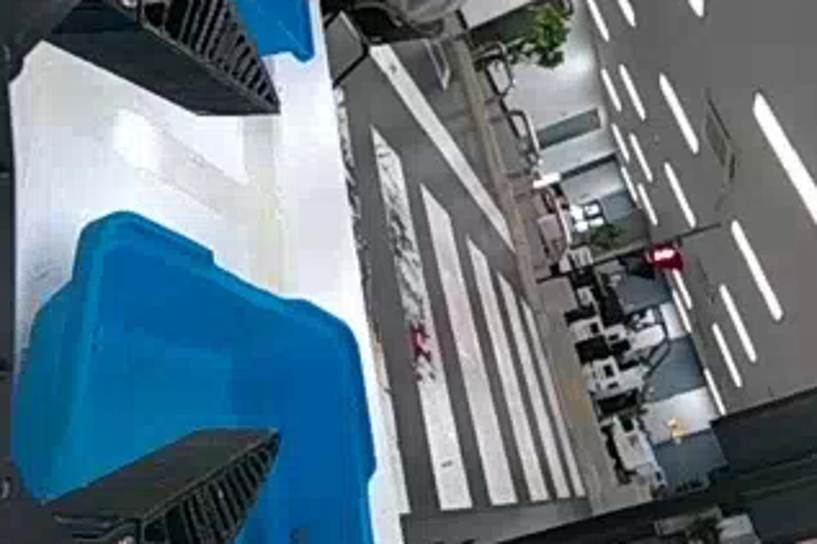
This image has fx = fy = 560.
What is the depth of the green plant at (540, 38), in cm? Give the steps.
Real size ≈ 79.4 cm
Edges: (535, 63), (549, 5)
Size in the image = √((549 - 535)² + (63 - 5)²) = 60 px
Depth = focal length · real size / size in the image = 560 · 79.4 / 60 = 741.1 cm
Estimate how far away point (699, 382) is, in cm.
996.7
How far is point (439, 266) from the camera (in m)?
3.806
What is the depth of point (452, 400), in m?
3.129
